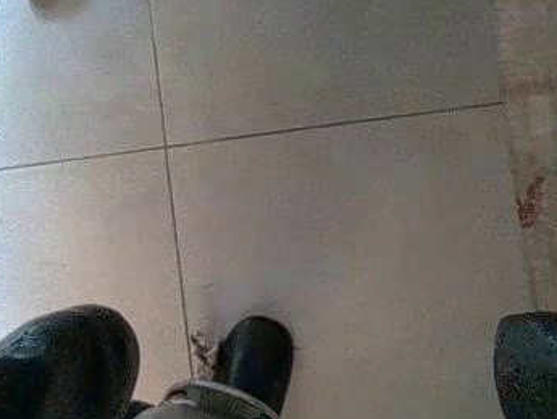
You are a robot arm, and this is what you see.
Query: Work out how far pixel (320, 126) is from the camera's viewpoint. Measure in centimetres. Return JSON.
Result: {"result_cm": 63.5}
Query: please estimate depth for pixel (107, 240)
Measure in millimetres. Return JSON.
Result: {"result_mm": 631}
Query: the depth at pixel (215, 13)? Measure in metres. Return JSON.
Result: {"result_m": 0.645}
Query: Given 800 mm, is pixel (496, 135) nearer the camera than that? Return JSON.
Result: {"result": true}
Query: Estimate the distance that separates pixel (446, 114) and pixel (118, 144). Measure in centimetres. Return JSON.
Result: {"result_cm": 31.8}
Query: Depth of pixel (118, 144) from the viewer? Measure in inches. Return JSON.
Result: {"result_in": 25.1}
